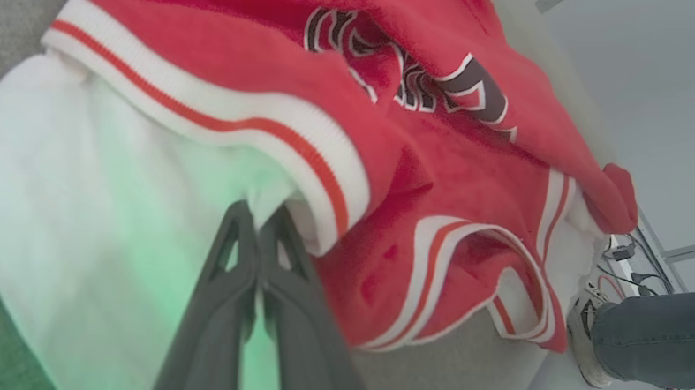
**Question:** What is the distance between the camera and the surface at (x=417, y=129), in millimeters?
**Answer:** 204 mm

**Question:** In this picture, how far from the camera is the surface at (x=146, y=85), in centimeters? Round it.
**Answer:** 11 cm

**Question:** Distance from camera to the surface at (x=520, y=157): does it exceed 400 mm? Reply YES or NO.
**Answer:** NO

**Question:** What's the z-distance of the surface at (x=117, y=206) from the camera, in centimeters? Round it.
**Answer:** 10 cm

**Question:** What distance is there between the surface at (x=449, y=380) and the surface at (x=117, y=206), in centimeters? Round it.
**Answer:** 15 cm

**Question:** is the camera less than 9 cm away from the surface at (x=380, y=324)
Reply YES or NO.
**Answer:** NO

